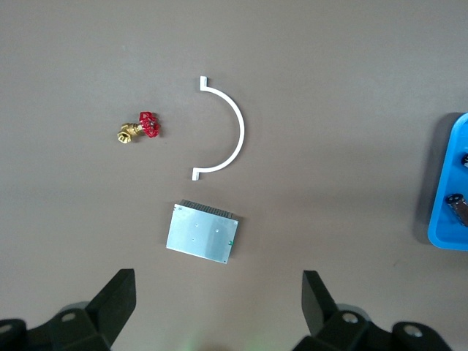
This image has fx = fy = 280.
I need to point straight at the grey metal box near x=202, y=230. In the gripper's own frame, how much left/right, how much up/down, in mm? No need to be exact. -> Move 58 mm to the left and 77 mm down.
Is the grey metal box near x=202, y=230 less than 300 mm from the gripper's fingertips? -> no
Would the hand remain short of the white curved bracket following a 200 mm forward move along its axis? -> yes
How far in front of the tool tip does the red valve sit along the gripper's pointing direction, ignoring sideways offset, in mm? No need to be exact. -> Around 370 mm to go.
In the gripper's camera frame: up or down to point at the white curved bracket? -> I'd say up.
